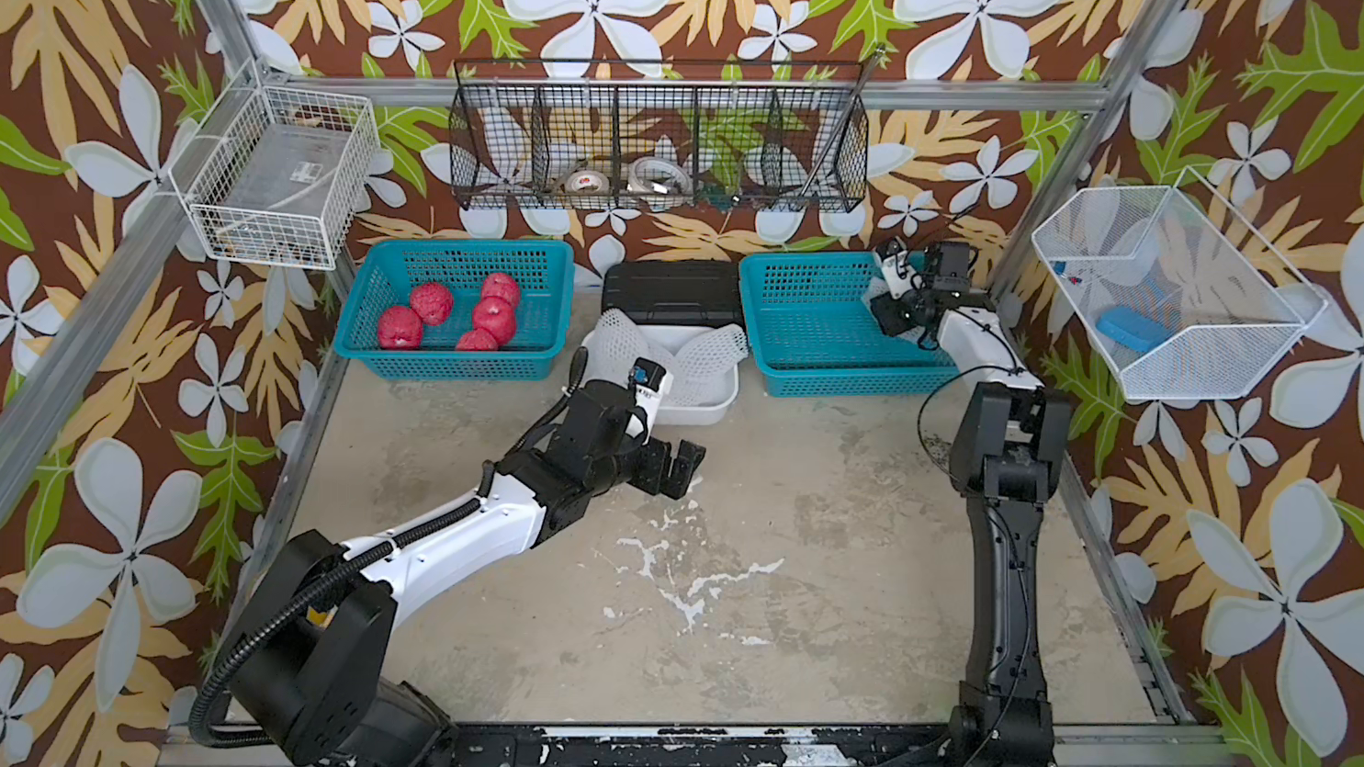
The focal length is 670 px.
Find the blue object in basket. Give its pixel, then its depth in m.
(1133, 328), 0.818 m
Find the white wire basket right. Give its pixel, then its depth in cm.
(1166, 285), 85.5 cm
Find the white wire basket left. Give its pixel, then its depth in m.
(274, 178), 0.866 m
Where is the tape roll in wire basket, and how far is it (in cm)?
(580, 181), 97.8 cm
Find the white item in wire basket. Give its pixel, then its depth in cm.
(644, 171), 100.8 cm
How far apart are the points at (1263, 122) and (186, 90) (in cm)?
122.5
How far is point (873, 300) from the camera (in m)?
1.075
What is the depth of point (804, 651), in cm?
84.3
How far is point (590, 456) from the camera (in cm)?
66.0
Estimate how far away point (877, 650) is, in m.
0.845
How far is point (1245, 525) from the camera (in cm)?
74.3
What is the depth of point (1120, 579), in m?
0.948
